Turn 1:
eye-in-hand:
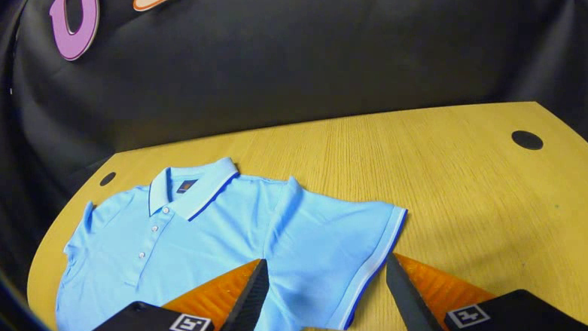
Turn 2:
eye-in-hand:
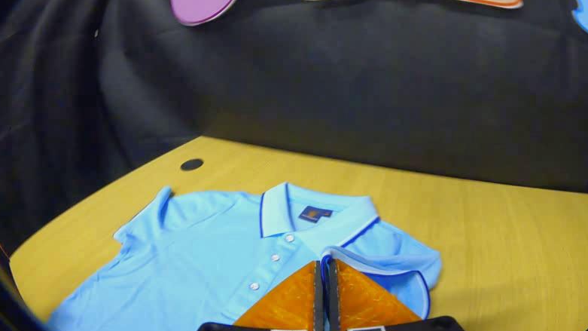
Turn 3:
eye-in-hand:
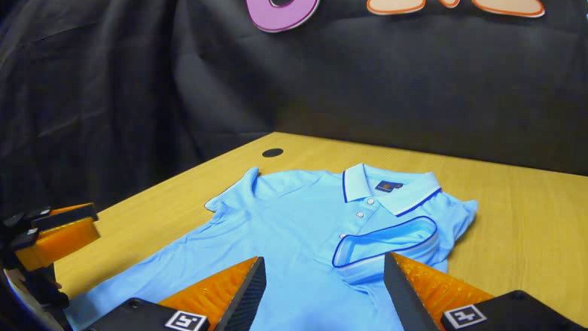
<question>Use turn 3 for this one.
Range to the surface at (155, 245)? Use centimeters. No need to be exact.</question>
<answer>Roughly 32 cm from the viewpoint.</answer>
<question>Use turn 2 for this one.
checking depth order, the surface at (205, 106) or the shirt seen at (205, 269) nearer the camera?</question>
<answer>The shirt seen at (205, 269), I think.</answer>
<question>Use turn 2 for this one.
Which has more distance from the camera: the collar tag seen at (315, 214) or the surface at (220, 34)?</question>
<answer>I'd go with the surface at (220, 34).</answer>
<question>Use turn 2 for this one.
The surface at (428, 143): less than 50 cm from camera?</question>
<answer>yes</answer>
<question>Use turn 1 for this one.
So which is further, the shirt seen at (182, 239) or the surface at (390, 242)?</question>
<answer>My answer is the shirt seen at (182, 239).</answer>
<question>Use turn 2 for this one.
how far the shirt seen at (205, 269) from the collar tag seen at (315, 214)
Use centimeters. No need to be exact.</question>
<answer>About 17 cm, straight-line.</answer>
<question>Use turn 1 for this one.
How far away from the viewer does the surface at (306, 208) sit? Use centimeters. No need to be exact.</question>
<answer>Roughly 26 cm from the viewpoint.</answer>
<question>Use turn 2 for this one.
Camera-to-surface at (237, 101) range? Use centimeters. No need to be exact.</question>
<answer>About 48 cm from the camera.</answer>
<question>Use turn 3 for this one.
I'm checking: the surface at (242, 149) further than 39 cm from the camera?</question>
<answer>yes</answer>
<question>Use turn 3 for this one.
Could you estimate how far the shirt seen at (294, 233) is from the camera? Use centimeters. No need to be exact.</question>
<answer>Depth: 31 cm.</answer>
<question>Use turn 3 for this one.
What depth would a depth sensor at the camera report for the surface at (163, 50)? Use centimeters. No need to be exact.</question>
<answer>Its depth is about 68 cm.</answer>
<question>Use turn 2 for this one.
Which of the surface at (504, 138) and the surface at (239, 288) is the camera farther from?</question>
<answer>The surface at (504, 138), it's more distant.</answer>
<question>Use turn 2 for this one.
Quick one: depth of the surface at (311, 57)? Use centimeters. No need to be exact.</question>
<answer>Maybe 36 cm.</answer>
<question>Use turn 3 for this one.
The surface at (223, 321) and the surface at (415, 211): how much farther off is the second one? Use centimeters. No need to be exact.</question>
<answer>The surface at (415, 211) is farther by 23 cm.</answer>
